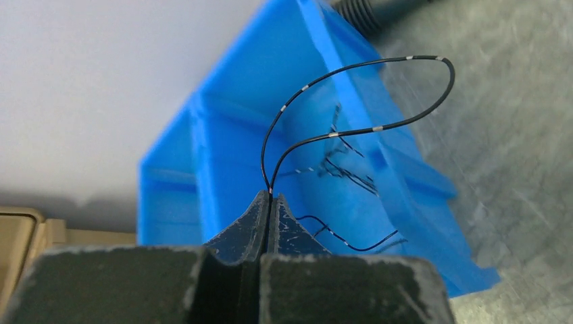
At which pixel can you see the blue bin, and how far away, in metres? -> (x=223, y=135), 0.28 m
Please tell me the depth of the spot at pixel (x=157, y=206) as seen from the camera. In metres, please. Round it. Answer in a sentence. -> I'd say 0.36 m.
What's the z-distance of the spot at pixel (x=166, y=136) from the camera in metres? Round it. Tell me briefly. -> 0.34 m, roughly.
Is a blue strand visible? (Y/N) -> N
